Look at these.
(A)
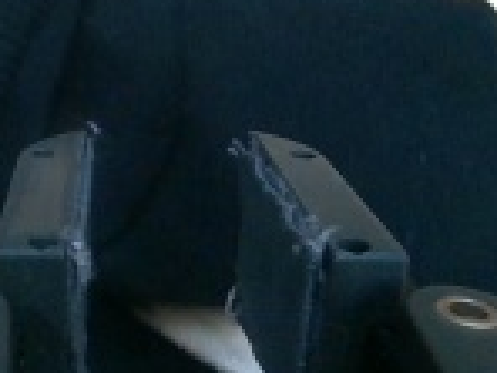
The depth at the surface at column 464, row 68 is 181 millimetres.
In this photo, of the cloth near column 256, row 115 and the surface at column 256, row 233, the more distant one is the cloth near column 256, row 115.
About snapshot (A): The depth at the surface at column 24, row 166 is 92 millimetres.
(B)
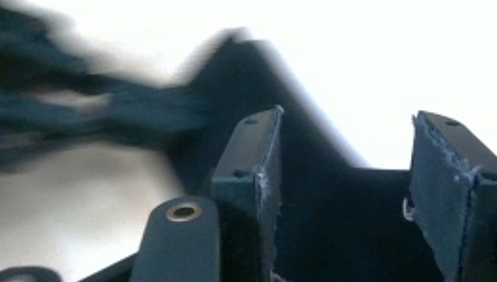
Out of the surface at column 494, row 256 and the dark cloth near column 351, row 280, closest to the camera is the surface at column 494, row 256.
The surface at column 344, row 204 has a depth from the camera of 161 millimetres.
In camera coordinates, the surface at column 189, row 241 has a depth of 66 millimetres.
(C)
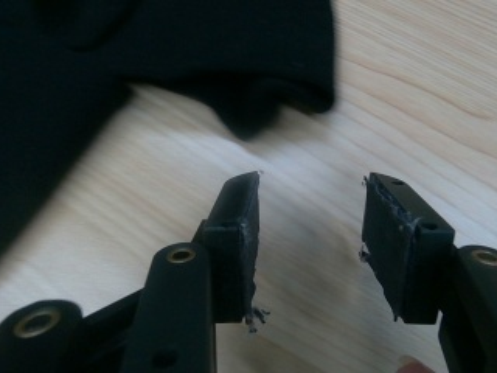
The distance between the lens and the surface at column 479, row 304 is 54 millimetres.
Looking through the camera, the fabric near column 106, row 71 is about 143 millimetres away.
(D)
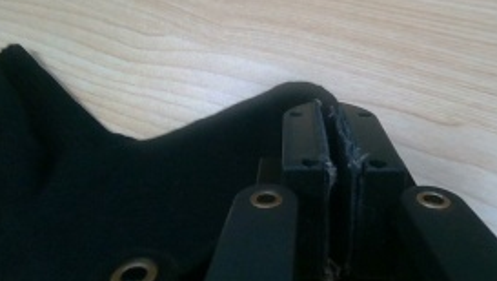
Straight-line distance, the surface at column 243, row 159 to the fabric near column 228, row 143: 10 millimetres.
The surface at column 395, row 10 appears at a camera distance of 193 millimetres.
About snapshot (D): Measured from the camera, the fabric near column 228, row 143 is 177 millimetres away.
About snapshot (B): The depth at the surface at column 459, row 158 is 75 millimetres.
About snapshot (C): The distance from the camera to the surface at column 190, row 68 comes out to 139 millimetres.
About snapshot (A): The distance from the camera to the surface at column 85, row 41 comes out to 155 millimetres.
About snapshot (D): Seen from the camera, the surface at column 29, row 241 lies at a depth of 176 millimetres.
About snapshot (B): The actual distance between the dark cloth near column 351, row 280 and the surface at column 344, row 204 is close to 30 millimetres.
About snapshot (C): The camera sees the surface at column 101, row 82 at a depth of 141 millimetres.
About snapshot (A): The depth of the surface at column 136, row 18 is 154 millimetres.
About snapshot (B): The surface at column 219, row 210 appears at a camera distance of 78 millimetres.
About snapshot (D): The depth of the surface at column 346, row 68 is 184 millimetres.
